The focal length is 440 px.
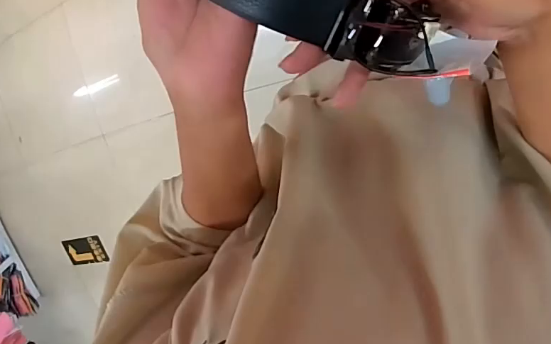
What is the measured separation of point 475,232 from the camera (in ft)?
0.870

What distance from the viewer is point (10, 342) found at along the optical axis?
73.35 inches

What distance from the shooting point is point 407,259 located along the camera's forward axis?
258mm

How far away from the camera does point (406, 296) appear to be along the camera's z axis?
23.2cm

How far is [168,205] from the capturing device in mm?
415

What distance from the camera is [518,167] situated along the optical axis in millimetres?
364
